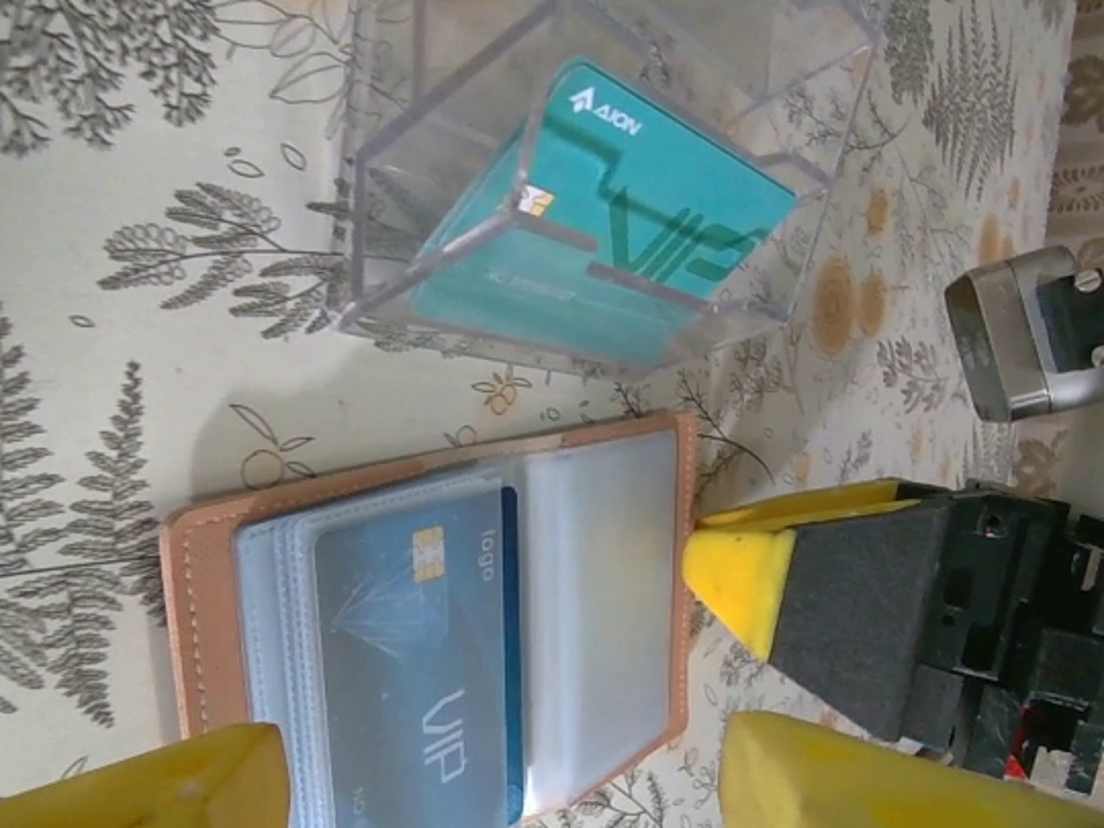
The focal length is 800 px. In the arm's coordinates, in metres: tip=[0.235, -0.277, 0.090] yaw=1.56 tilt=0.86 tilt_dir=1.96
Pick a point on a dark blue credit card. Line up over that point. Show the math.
Dark blue credit card: pixel (424, 671)
Spot straight below the gripper: (225, 626)
Gap right in the image ≈ 0.040 m
Gap up in the image ≈ -0.020 m
Image right, in the arm's axes = (cos(yaw), sin(yaw)) = (cos(1.56), sin(1.56)) = (0.011, 1.000)
Image up, in the arm's axes = (-sin(yaw), cos(yaw)) = (-1.000, 0.011)
Move = gap right × image right + gap up × image up = 0.040 × (0.011, 1.000) + (-0.020) × (-1.000, 0.011) = (0.020, 0.040) m
New position = tip + move = (0.235, -0.277) + (0.020, 0.040) = (0.255, -0.237) m
Length of the move = √(0.020² + 0.040²) = 0.045 m
Lined up already (within 0.02 m)? 0.045 ≥ 0.02, so no
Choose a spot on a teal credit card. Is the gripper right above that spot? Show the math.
Teal credit card: pixel (647, 201)
Spot straight below the gripper: (225, 626)
Gap right in the image ≈ 0.082 m
Gap up in the image ≈ 0.077 m
Image right, in the arm's axes = (cos(yaw), sin(yaw)) = (cos(1.56), sin(1.56)) = (0.011, 1.000)
Image up, in the arm's axes = (-sin(yaw), cos(yaw)) = (-1.000, 0.011)
Move = gap right × image right + gap up × image up = 0.082 × (0.011, 1.000) + 0.077 × (-1.000, 0.011) = (-0.076, 0.083) m
New position = tip + move = (0.235, -0.277) + (-0.076, 0.083) = (0.159, -0.194) m
Length of the move = √((-0.076)² + 0.083²) = 0.113 m
Lined up (within 0.02 m)? 0.113 ≥ 0.02, so no
